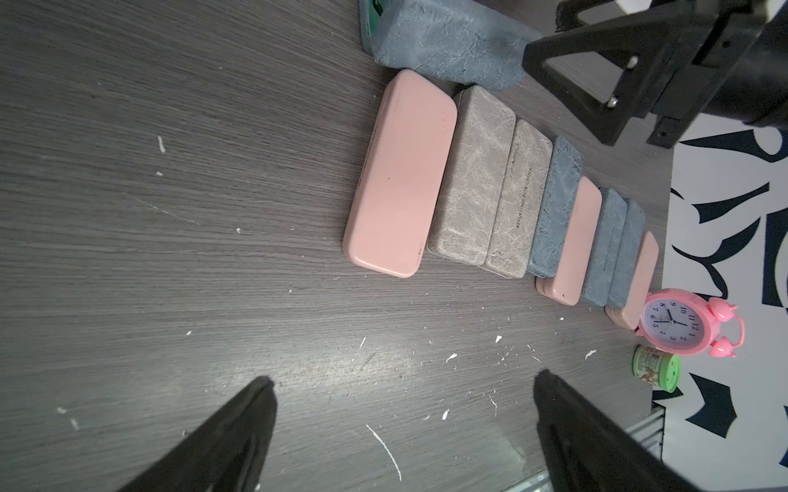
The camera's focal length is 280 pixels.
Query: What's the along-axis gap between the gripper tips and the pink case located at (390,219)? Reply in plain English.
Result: Along where the gripper points, the separation between its tips and the pink case located at (390,219) is 0.143 m.
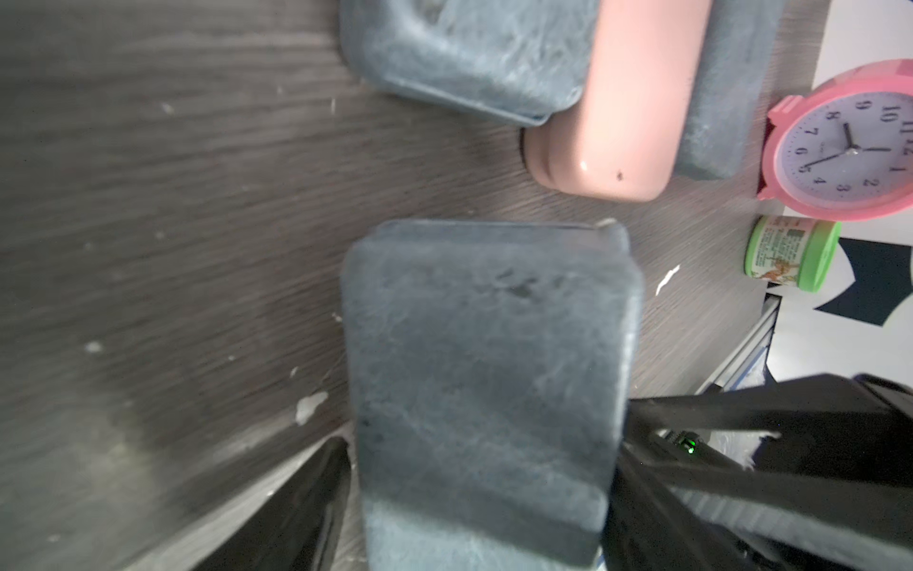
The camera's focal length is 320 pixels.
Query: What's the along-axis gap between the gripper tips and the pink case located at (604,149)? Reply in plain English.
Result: Along where the gripper points, the separation between its tips and the pink case located at (604,149) is 0.050 m.
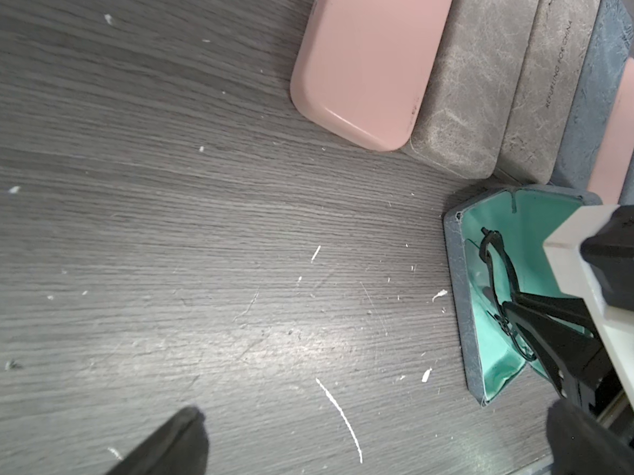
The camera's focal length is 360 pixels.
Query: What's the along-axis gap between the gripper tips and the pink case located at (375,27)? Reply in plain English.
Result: Along where the gripper points, the separation between its tips and the pink case located at (375,27) is 0.137 m.
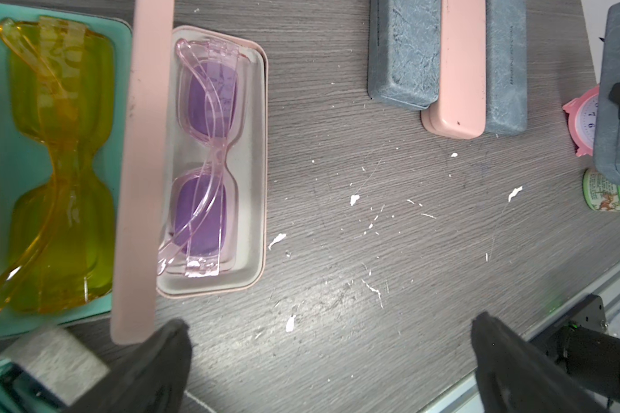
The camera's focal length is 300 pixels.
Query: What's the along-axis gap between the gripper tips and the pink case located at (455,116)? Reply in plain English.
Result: Along where the gripper points, the separation between its tips and the pink case located at (455,116) is 0.219 m.
